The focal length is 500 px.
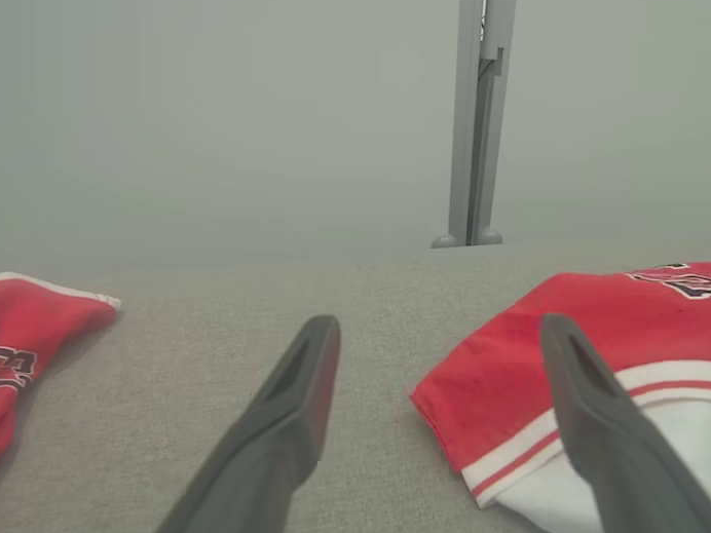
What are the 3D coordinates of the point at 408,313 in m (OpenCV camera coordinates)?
(0.035, 0.031, 0.328)

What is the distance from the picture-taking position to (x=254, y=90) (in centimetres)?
66.0

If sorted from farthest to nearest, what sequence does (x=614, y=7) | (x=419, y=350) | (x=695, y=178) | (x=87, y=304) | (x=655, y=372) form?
(x=695, y=178) → (x=614, y=7) → (x=87, y=304) → (x=419, y=350) → (x=655, y=372)

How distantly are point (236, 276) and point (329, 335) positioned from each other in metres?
0.319

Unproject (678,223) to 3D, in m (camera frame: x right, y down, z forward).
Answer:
(0.543, -0.076, 0.777)

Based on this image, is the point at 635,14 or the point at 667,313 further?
the point at 635,14

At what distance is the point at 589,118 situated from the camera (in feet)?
2.282

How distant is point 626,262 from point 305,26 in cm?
46.4

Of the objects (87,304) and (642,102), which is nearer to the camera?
(87,304)

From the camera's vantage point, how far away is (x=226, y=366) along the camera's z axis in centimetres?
29.1

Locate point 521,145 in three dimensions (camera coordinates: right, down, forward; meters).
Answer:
(0.240, -0.177, 0.713)

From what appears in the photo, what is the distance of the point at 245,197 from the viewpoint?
0.721 meters

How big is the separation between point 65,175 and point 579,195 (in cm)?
70.4

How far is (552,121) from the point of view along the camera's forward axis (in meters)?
0.698

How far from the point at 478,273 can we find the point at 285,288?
0.144 meters

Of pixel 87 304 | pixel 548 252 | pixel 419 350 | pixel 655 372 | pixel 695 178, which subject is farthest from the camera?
pixel 695 178

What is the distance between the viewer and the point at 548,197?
0.751 meters

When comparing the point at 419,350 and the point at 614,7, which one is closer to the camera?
the point at 419,350

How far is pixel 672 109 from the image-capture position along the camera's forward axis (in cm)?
69.0

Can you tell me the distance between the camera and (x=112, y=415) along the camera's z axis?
0.263m

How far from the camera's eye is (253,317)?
0.341 meters

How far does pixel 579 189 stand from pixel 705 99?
226 mm

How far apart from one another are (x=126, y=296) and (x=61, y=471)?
0.169 meters
